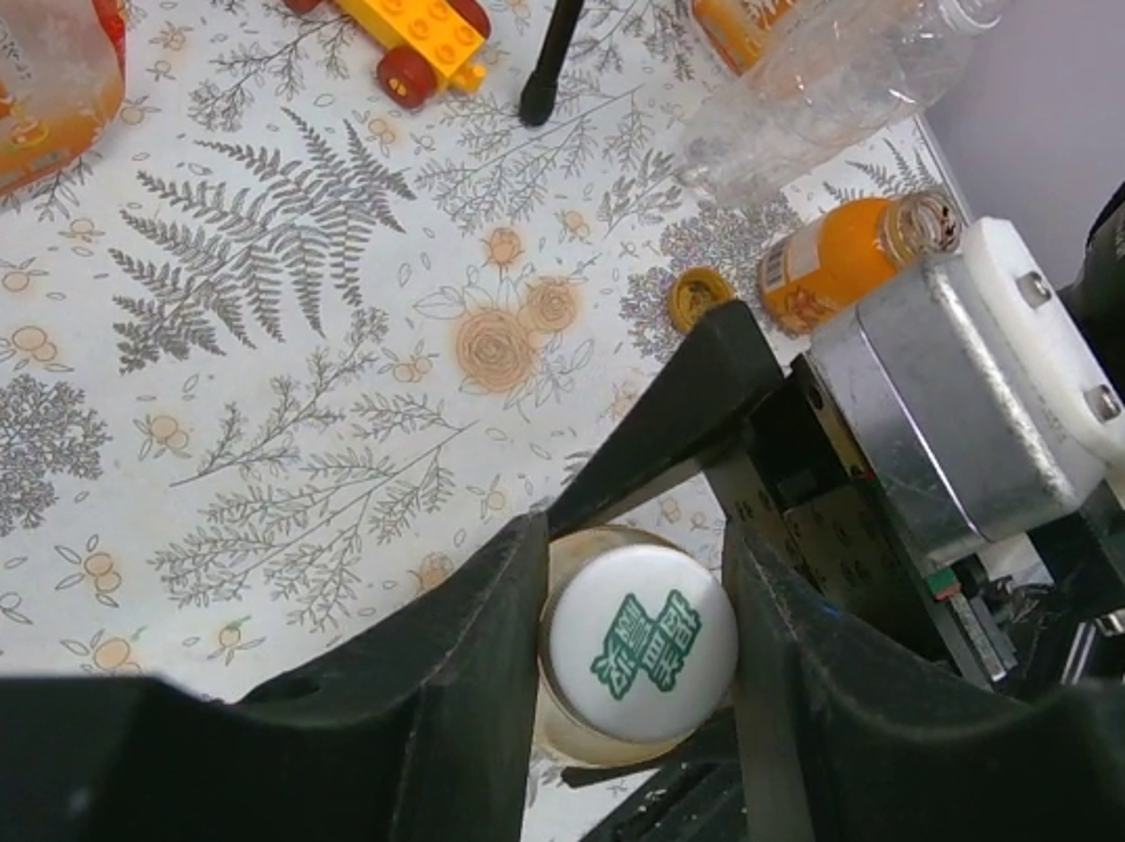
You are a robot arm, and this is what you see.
**Is the white cap located at (640, 655) wider than what fits between fingers that open to 0.01 m? Answer in JSON.**
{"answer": true}

**Judging by the image, which way, down or up, should the white cap located at (640, 655) go to reach the small yellow bottle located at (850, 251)? Answer in JSON.**
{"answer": "up"}

**Is the white cap located at (640, 655) sitting left or right of the small yellow bottle in the photo? Answer in JSON.**
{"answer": "left"}

**The small yellow bottle stays put while the white cap located at (640, 655) is moved to it. Is that move closer to the camera or farther from the camera? Answer in JSON.**
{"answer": "farther"}

